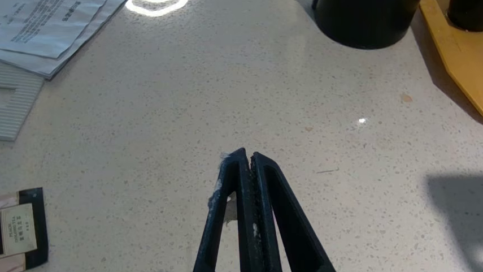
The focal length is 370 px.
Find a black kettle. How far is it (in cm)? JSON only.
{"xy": [366, 0], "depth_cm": 44.6}
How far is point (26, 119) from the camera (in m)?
0.443
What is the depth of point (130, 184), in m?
0.398
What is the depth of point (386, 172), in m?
0.402
